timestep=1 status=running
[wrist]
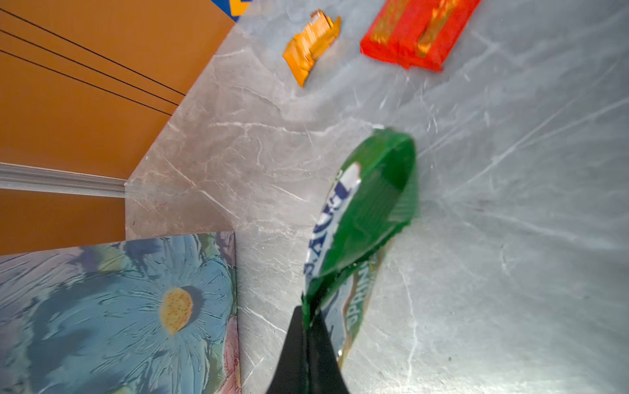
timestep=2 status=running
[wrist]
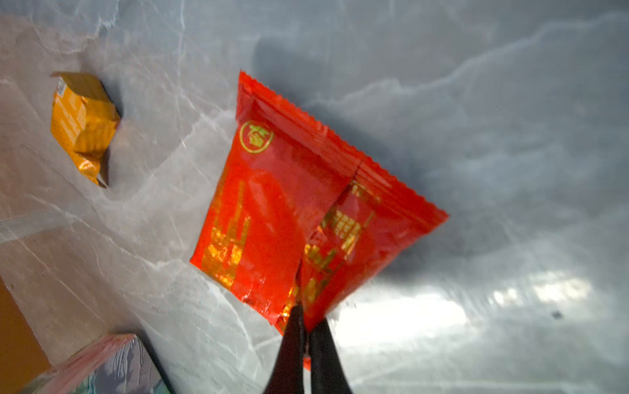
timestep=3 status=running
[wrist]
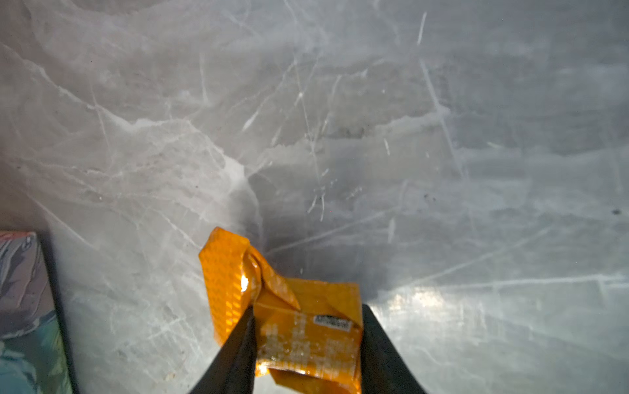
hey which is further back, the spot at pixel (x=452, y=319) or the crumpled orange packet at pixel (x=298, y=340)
the spot at pixel (x=452, y=319)
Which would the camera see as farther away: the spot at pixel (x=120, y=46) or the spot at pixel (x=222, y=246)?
the spot at pixel (x=120, y=46)
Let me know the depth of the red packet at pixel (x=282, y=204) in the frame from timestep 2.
9.0 cm
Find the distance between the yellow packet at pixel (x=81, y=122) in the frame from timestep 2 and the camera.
14.1 cm
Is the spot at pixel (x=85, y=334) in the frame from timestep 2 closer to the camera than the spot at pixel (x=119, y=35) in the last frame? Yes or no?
no
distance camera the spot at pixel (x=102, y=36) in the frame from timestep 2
13.8 cm
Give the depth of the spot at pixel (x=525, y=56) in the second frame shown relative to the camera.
6.0 cm
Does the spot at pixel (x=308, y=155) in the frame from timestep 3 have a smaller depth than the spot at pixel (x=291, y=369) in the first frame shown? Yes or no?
no
